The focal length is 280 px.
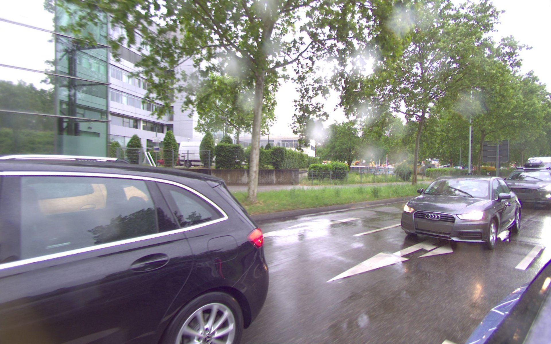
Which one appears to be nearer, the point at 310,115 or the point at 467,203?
the point at 467,203

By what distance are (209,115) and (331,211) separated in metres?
27.8

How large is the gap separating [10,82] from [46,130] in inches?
95.2

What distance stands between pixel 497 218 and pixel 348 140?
3513 centimetres

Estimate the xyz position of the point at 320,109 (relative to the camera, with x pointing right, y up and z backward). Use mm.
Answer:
(2325, 2734, -13712)

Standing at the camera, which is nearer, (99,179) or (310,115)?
(99,179)

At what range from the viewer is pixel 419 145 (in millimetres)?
20819

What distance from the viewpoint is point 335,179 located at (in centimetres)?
2814

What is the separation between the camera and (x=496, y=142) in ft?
110

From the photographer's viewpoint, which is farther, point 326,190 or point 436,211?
point 326,190

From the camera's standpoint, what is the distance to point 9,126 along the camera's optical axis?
1310 centimetres

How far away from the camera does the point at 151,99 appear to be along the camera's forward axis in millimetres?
11674

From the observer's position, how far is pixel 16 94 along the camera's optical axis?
1323 cm

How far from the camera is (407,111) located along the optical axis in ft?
68.4

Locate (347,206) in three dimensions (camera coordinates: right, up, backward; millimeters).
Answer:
(3092, -1501, -11621)

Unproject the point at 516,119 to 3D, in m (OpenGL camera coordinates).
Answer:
(22.12, 4.29, -25.70)

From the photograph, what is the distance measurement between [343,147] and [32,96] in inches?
1319

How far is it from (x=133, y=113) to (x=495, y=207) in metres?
54.3

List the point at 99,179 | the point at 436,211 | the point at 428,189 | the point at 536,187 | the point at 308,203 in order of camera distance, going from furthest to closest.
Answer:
the point at 536,187 > the point at 308,203 > the point at 428,189 > the point at 436,211 > the point at 99,179

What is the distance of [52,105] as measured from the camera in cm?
1403

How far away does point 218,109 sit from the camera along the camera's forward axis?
35121 mm

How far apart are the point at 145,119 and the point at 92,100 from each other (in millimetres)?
41628

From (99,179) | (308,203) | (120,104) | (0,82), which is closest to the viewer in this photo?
(99,179)
